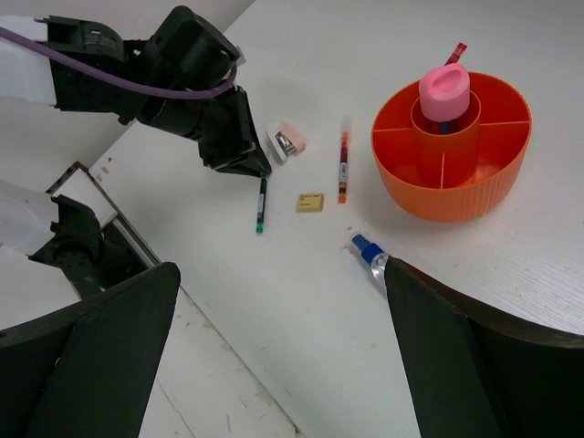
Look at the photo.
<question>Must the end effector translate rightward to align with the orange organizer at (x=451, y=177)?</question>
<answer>yes</answer>
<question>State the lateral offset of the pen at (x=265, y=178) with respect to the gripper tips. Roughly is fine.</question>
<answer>0.04 metres to the left, roughly.</answer>
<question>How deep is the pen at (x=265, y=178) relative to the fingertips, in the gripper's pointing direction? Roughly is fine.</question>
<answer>Estimated 0.31 metres.</answer>
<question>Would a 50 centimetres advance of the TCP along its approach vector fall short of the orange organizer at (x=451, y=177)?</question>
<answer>no</answer>
